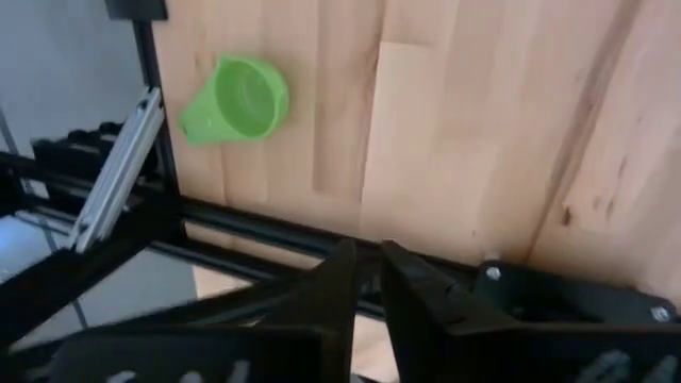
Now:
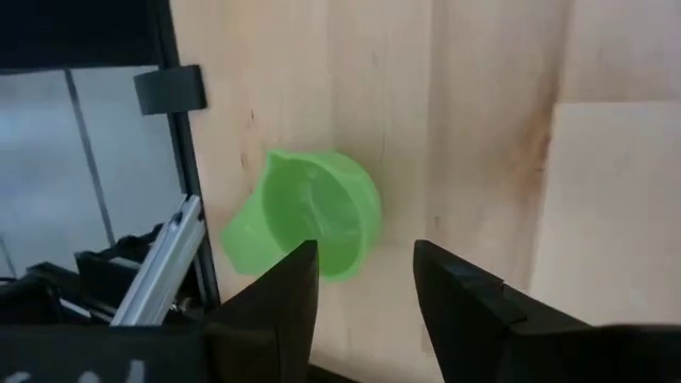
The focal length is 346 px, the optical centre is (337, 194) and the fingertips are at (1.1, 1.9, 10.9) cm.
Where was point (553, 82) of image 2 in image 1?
[380, 29]
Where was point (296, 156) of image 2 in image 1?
[238, 59]
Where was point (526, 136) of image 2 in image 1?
[366, 59]
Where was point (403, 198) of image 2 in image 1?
[302, 92]
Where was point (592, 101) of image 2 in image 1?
[396, 42]
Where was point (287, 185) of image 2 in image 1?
[231, 79]
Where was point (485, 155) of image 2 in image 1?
[346, 69]
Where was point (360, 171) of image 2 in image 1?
[277, 73]
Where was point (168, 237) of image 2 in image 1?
[136, 120]
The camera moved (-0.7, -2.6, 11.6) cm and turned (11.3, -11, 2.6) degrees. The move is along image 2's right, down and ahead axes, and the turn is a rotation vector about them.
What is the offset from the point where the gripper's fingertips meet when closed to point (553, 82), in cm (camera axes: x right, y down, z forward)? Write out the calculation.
Match in image 1: (380, 29)
Lens distortion: small
Without the rotation = (380, 29) rotated by (-11.3, 11, -2.6) degrees = (439, 99)
Parallax in x = 439 - 553 = -114 px
Pixels from centre = 439 - 337 = 102 px
Depth = (focal length * move right - pixels from centre * move ahead) / parallax = (346 * (-0.7) - 102 * 11.6) / (-114) = (-242.2 - 1183.2) / (-114) = -1425.4 / (-114) = 12.5 cm
Right of the camera = (x - centre x) * depth / focal length = (553 - 337) * 12.5 / 346 = 7.8 cm
Down from the camera = (y - centre y) * depth / focal length = (82 - 194) * 12.5 / 346 = -4.0 cm
Offset = (right, down, depth) - fingertips = (7.8, -4.0, 12.5) - (1.1, 1.9, 10.9) = (6.7, -5.9, 1.6) cm
Would closing now pinch that exact spot? no
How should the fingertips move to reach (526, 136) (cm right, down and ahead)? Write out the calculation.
Match in image 1: (366, 59)
Lens distortion: small
Without the rotation = (366, 59) rotated by (-11.3, 11, -2.6) degrees = (427, 127)
Parallax in x = 427 - 526 = -99 px
Pixels from centre = 427 - 337 = 90 px
Depth = (focal length * move right - pixels from centre * move ahead) / parallax = (346 * (-0.7) - 90 * 11.6) / (-99) = (-242.2 - 1044) / (-99) = -1286.2 / (-99) = 13.0 cm
Right of the camera = (x - centre x) * depth / focal length = (526 - 337) * 13.0 / 346 = 7.1 cm
Down from the camera = (y - centre y) * depth / focal length = (136 - 194) * 13.0 / 346 = -2.2 cm
Offset = (right, down, depth) - fingertips = (7.1, -2.2, 13.0) - (1.1, 1.9, 10.9) = (6.0, -4.1, 2.1) cm
Would closing now pinch that exact spot? no
